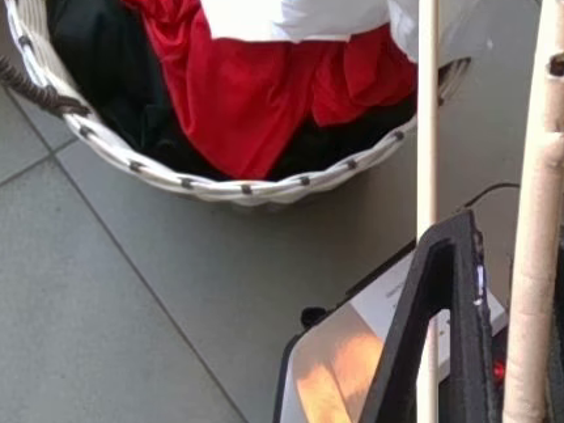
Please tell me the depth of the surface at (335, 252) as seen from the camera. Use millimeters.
That's 983 millimeters.
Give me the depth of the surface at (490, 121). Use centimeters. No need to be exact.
Roughly 105 centimeters from the viewpoint.
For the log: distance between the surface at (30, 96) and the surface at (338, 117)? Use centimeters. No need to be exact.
Looks like 23 centimeters.
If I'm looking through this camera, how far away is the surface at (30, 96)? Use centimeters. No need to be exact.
It's roughly 63 centimeters from the lens.
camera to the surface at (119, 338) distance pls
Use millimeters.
Roughly 941 millimeters from the viewpoint.
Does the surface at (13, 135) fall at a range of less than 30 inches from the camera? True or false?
False.
